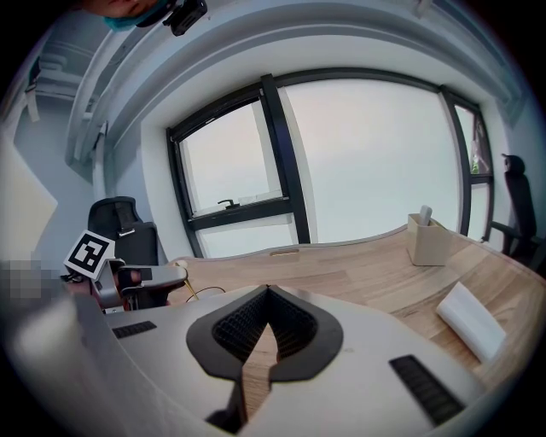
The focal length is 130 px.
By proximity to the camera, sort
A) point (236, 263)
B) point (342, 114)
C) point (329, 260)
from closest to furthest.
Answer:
point (329, 260)
point (236, 263)
point (342, 114)

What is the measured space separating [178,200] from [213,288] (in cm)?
84.3

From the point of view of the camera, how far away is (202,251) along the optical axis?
1004 mm

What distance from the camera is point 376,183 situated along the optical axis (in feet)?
2.19

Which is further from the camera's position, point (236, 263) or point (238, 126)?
point (238, 126)

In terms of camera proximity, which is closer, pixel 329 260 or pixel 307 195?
pixel 329 260

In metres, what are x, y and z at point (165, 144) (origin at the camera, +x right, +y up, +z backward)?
(-0.854, 0.605, -0.752)

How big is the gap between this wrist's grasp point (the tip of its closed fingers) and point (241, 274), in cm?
32.9

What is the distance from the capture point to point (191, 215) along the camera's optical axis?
923 mm

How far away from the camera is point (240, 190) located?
33.80 inches

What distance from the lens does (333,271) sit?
311 millimetres

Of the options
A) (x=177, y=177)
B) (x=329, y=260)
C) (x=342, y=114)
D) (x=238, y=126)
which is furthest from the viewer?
(x=177, y=177)

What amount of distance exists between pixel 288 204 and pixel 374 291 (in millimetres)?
613

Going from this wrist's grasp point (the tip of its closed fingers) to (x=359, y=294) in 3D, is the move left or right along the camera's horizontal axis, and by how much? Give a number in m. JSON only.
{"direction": "right", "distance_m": 0.183}

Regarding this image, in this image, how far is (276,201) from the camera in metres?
0.77

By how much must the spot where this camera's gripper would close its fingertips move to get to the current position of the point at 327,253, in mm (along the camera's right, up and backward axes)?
(186, -56, -299)

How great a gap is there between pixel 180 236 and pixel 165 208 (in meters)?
0.24

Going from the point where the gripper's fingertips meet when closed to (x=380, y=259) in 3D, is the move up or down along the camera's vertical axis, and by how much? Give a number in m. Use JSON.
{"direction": "down", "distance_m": 0.053}

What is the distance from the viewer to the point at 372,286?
21.9 cm

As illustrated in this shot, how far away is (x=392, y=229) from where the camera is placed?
0.70 metres

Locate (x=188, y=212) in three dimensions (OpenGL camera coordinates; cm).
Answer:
(-67.2, 6.6, -91.0)

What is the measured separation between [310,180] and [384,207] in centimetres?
52.9

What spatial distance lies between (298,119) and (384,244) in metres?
0.81

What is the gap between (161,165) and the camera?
73.3 centimetres

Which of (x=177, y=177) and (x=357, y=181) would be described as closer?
(x=357, y=181)

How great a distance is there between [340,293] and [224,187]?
89.5 cm

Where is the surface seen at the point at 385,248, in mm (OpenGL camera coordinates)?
(347, -85, -323)
